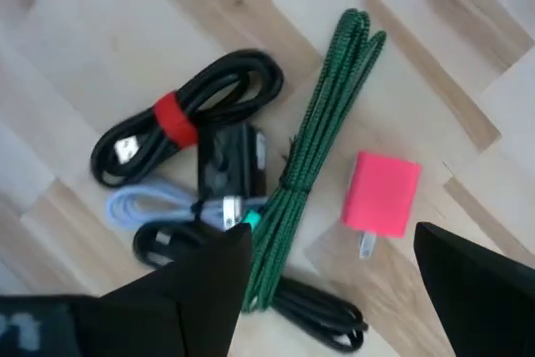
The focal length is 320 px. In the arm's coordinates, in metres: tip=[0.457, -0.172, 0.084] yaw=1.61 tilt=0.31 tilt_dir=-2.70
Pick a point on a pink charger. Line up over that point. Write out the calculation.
Pink charger: at (382, 194)
Going straight down, the gripper lands at: (341, 211)
Offset right in the picture: about 0.020 m
Offset up in the picture: about 0.008 m
Picture right, in the arm's axes = (cos(yaw), sin(yaw)) = (cos(1.61), sin(1.61)) = (-0.039, 0.999)
Picture up, in the arm's axes = (-sin(yaw), cos(yaw)) = (-0.999, -0.039)
Move = offset right * picture right + offset up * picture up = 0.020 * (-0.039, 0.999) + 0.008 * (-0.999, -0.039) = (-0.009, 0.020) m
Goal = tip + move = (0.457, -0.172) + (-0.009, 0.020) = (0.448, -0.152) m
Distance to move = sqrt((-0.009)^2 + 0.020^2) = 0.022 m
Already lined up (within 0.02 m)? 0.022 >= 0.02, so no
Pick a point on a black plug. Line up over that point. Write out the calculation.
Black plug: at (226, 163)
Going straight down, the gripper lands at: (341, 211)
Offset right in the picture: about -0.059 m
Offset up in the picture: about 0.024 m
Picture right, in the arm's axes = (cos(yaw), sin(yaw)) = (cos(1.61), sin(1.61)) = (-0.039, 0.999)
Picture up, in the arm's axes = (-sin(yaw), cos(yaw)) = (-0.999, -0.039)
Move = offset right * picture right + offset up * picture up = -0.059 * (-0.039, 0.999) + 0.024 * (-0.999, -0.039) = (-0.022, -0.060) m
Goal = tip + move = (0.457, -0.172) + (-0.022, -0.060) = (0.435, -0.232) m
Distance to move = sqrt((-0.022)^2 + (-0.060)^2) = 0.064 m
Already lined up (within 0.02 m)? 0.064 >= 0.02, so no
